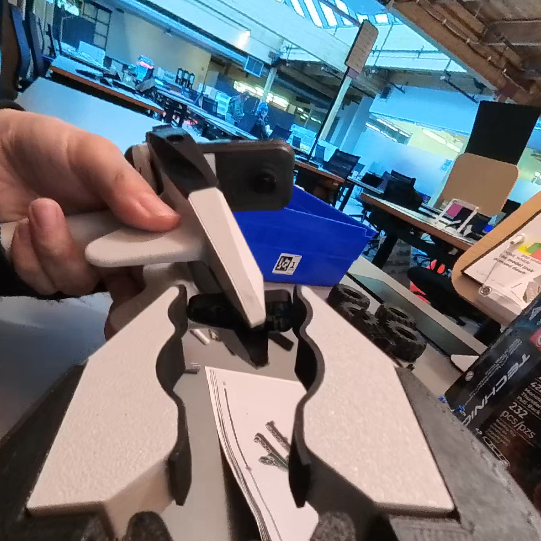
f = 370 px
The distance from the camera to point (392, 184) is 460.5 cm.
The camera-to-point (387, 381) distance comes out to 8.7 cm.
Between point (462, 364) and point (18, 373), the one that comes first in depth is point (18, 373).
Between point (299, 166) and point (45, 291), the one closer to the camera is point (45, 291).
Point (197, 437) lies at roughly 21.0 cm from the camera.
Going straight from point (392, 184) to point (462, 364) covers 439.3 cm.
